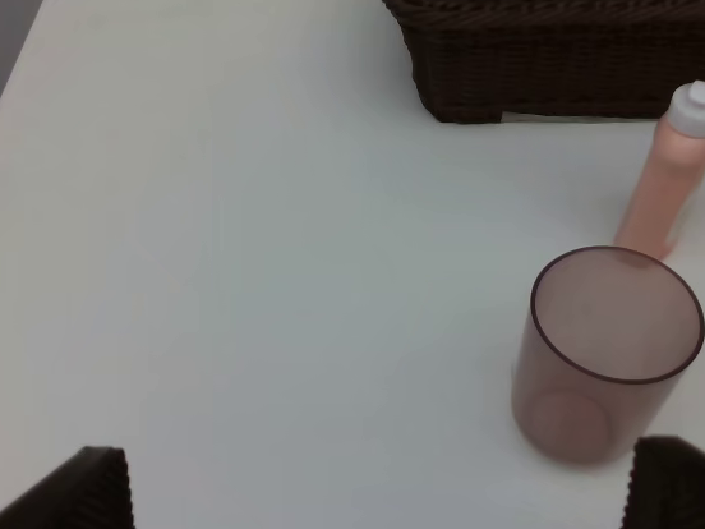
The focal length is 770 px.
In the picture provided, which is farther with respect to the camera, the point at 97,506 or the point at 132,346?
the point at 132,346

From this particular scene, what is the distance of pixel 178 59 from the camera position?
2.001ft

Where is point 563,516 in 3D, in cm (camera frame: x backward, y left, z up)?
(-36.7, -9.9, -11.8)

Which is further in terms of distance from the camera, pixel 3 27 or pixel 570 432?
pixel 3 27

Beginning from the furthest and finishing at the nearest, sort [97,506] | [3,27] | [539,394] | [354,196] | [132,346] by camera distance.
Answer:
[3,27], [354,196], [132,346], [539,394], [97,506]

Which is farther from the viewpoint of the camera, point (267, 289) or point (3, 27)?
point (3, 27)

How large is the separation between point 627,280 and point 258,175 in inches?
10.26

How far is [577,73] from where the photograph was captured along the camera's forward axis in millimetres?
506

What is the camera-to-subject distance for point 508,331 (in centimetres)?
43.5

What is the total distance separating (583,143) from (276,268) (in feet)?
0.752

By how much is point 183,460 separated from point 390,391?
4.38 inches

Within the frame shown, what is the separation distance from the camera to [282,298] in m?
0.455

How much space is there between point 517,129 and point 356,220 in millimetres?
140

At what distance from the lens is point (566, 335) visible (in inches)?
15.22

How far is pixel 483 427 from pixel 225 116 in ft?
0.978

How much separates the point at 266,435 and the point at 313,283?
102mm

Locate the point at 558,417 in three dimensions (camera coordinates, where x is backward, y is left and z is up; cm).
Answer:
(-35.1, -9.3, -6.9)

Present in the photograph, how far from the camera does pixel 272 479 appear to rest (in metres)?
0.382

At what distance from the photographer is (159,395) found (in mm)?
415

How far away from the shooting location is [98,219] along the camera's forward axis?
1.644 feet

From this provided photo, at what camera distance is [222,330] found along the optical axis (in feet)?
1.448

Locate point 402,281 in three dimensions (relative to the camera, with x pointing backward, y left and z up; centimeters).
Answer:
(-46.1, -3.0, -1.0)

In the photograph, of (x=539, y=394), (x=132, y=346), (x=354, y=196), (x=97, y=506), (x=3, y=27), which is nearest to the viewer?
(x=97, y=506)
